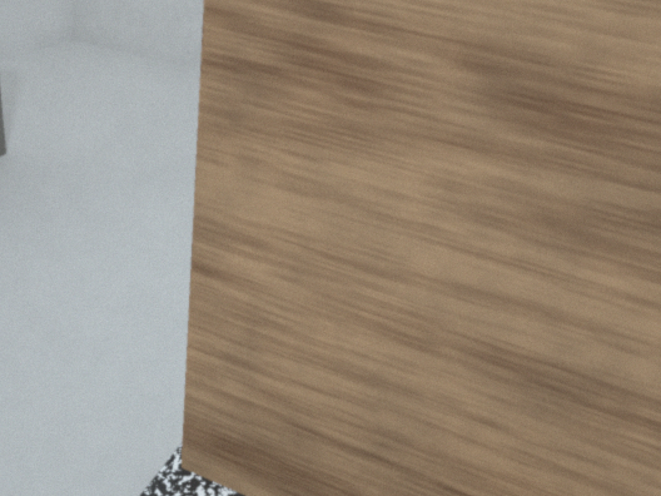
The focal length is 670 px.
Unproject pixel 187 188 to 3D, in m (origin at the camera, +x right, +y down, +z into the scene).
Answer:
(-0.588, -0.245, 2.739)

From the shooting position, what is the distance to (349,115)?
42.3 centimetres

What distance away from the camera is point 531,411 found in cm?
46.7

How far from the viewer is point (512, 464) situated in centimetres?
49.1

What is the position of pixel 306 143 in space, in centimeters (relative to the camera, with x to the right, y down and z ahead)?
(-1.6, -6.9, 44.2)

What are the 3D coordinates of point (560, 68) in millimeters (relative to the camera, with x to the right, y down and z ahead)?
(126, -99, 367)

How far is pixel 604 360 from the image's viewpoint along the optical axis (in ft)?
1.415

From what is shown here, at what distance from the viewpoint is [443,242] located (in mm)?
437

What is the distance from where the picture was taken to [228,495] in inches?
24.08

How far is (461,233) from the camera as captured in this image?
0.430 metres

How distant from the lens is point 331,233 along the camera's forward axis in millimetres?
465

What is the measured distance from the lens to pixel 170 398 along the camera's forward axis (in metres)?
1.690

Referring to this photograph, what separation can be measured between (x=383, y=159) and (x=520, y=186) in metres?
0.085
